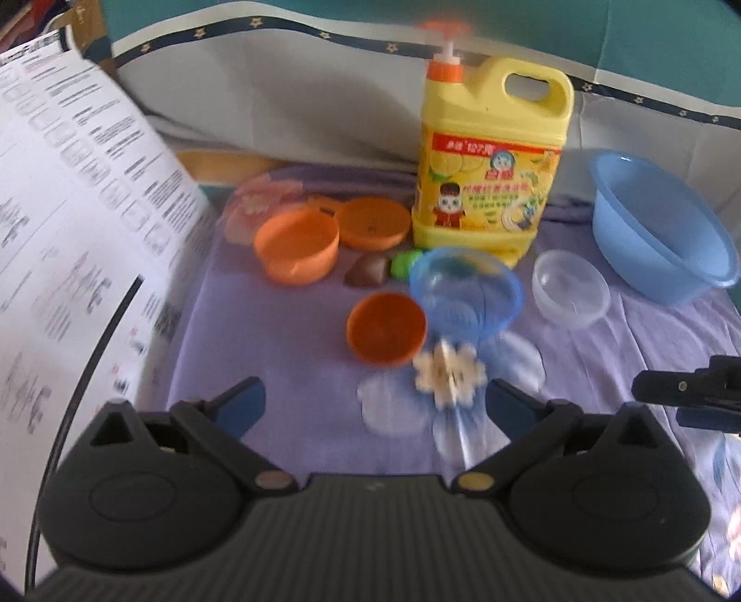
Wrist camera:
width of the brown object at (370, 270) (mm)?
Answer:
My estimate is 42 mm.
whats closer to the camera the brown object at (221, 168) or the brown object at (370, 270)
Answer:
The closer one is the brown object at (370, 270).
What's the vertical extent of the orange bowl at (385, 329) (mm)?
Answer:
I'd say 37 mm.
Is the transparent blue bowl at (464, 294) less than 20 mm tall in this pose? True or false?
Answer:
false
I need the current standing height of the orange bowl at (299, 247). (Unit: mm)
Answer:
I'd say 35 mm.
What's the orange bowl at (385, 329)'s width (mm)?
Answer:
I'd estimate 65 mm.
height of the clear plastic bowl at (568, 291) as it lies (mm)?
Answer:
It's 35 mm tall.
